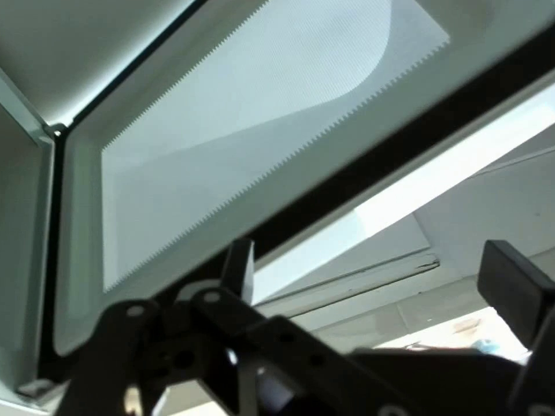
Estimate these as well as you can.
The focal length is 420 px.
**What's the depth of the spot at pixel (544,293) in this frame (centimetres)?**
About 12.2 cm

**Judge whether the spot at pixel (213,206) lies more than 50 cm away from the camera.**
No

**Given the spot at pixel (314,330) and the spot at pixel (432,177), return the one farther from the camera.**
The spot at pixel (314,330)

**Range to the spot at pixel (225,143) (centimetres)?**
About 30.1 cm

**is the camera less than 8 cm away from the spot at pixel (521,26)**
No

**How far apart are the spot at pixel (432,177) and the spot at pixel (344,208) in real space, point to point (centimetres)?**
About 4.5 cm

